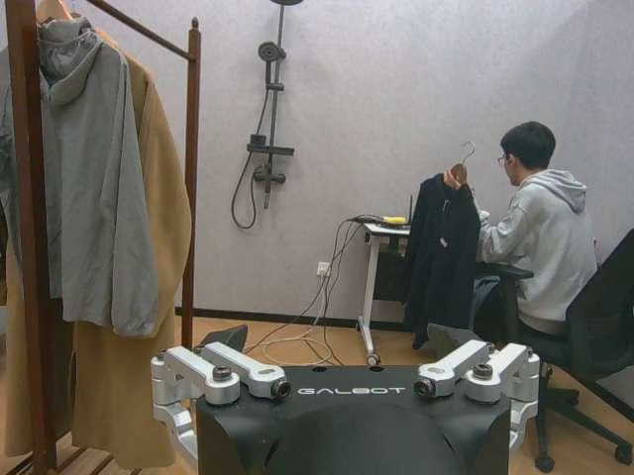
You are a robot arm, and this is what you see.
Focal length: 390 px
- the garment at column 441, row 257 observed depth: 154 cm
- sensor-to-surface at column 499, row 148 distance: 242 cm
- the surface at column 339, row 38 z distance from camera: 228 cm
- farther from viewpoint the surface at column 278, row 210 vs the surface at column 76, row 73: The surface at column 278, row 210
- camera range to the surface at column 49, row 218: 100 cm
